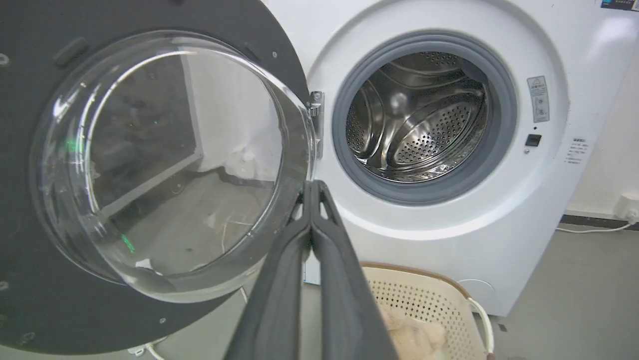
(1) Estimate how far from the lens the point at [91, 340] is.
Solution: 24.4 centimeters from the camera.
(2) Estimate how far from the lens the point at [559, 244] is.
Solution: 88.1 centimeters from the camera.
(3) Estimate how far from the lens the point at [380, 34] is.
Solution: 42.6 centimeters from the camera.
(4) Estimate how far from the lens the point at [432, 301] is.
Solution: 58.4 centimeters from the camera.
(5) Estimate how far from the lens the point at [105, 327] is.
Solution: 25.7 centimeters from the camera.
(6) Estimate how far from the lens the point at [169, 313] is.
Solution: 31.5 centimeters from the camera.
